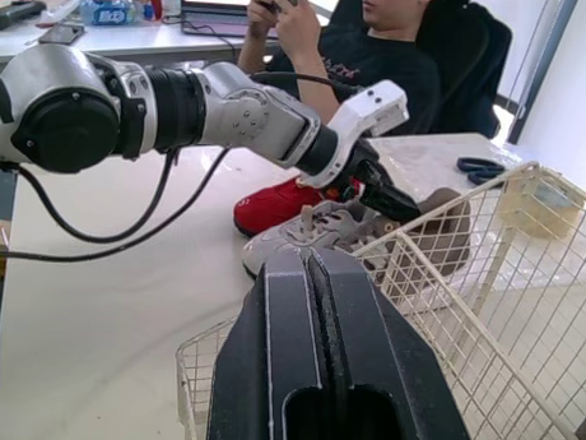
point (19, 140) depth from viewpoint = 31.6 centimetres
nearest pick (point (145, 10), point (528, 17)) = point (528, 17)
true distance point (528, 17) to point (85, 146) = 103.0 centimetres
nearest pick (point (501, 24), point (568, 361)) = point (568, 361)
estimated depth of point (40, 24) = 125.9 centimetres
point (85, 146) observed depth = 33.2 centimetres
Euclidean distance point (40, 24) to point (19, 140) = 114.2 centimetres
